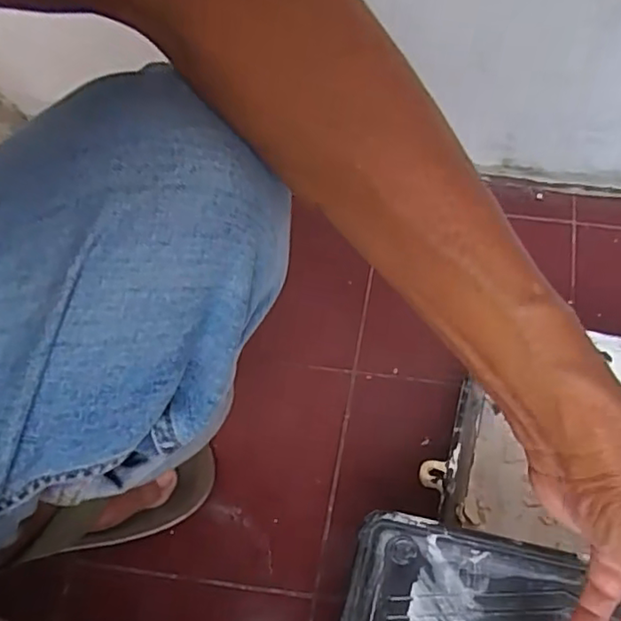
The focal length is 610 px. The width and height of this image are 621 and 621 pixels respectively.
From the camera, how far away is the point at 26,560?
1.619 ft

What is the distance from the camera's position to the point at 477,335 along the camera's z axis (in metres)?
0.200

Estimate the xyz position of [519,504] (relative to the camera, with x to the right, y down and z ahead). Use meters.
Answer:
(0.173, 0.160, 0.473)

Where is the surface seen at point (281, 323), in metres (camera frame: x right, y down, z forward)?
(-0.025, 0.016, 0.605)

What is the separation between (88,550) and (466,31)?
0.550m

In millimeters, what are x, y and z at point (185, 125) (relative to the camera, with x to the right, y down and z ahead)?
(-41, -62, 230)

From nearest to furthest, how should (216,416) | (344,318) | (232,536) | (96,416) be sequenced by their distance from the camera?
1. (96,416)
2. (216,416)
3. (232,536)
4. (344,318)

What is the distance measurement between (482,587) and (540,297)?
0.271m

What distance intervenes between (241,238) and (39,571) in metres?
0.413

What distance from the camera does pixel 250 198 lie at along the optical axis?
0.237 m

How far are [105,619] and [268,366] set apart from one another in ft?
0.818

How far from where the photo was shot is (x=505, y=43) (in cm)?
56.2

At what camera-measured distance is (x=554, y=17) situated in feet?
1.719

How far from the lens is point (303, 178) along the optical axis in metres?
0.222

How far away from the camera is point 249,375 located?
0.579 meters

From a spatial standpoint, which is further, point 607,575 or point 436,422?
point 436,422

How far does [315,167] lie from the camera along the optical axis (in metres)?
0.213

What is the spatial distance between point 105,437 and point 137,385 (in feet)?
0.111

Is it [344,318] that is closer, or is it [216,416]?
[216,416]

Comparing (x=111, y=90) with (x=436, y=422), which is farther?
(x=436, y=422)

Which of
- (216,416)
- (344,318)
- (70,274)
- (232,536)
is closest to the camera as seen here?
(70,274)

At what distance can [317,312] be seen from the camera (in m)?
0.606

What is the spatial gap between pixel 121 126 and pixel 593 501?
0.653ft
